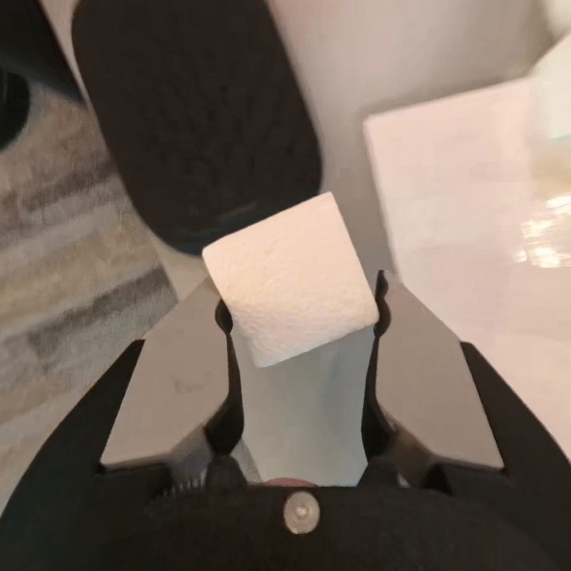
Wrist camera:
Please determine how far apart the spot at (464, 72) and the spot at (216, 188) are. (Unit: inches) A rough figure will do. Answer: I'd say 7 inches.
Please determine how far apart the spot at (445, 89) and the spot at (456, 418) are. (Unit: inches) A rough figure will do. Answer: I'd say 9 inches.
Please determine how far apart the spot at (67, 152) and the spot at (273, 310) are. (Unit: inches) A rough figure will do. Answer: I'd say 49 inches.
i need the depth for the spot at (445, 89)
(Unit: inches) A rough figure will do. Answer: Roughly 8 inches.
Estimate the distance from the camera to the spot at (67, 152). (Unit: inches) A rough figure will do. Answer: 42 inches.
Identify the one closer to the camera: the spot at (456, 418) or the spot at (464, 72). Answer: The spot at (456, 418) is nearer the lens.
